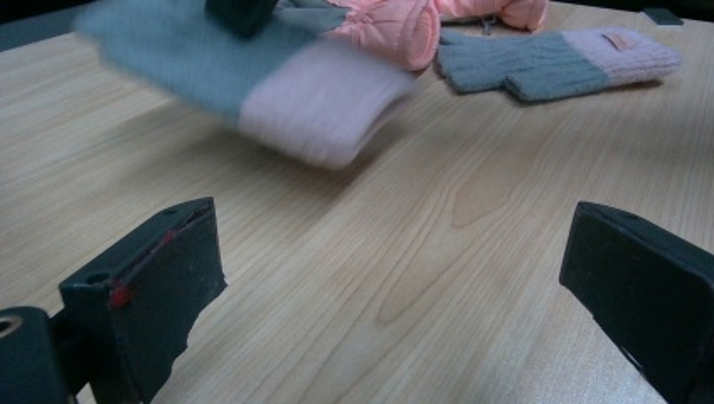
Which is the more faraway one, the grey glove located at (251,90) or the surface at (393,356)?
the grey glove located at (251,90)
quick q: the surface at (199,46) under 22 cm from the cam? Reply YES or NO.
YES
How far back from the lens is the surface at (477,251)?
approx. 15.7 cm
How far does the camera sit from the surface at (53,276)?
approx. 15.6 cm
